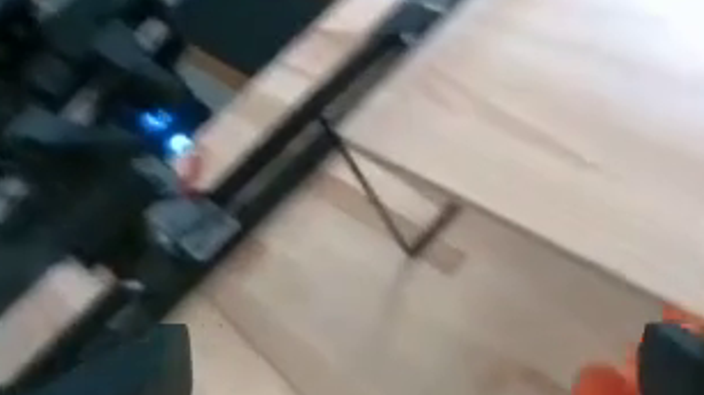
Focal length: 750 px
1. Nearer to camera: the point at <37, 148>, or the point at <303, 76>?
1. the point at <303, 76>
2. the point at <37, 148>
2
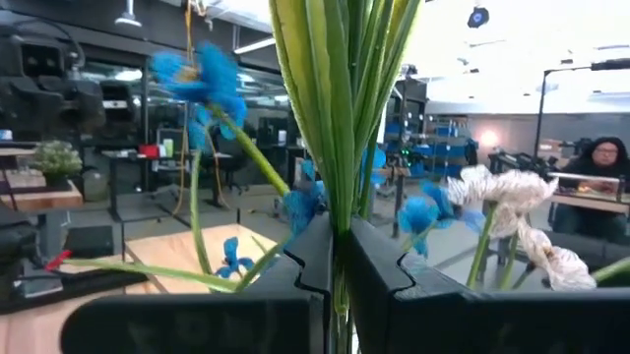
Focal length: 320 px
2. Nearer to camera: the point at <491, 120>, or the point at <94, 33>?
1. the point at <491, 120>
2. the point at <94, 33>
2
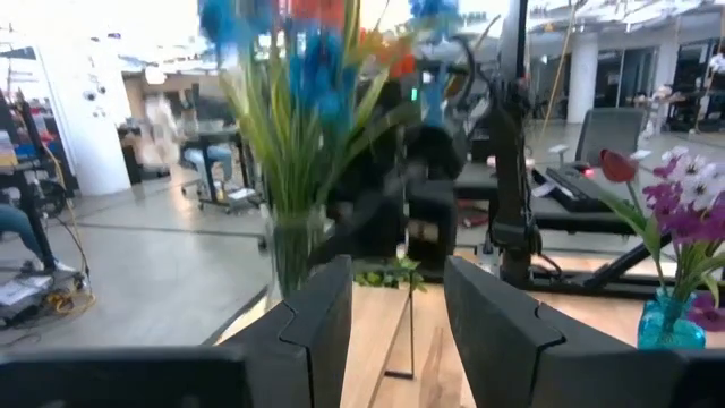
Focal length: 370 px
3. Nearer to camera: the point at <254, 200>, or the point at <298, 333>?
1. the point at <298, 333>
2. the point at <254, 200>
1
